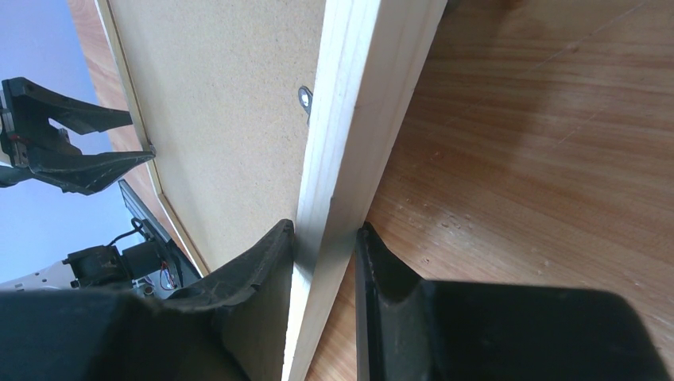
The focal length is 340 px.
farther target (pixel column 136, row 253, pixel column 504, row 232) - Pixel column 136, row 253.
depth diff pixel column 111, row 75 - pixel column 151, row 172 - 90 mm.
pixel column 595, row 363 range from camera - 29 mm.
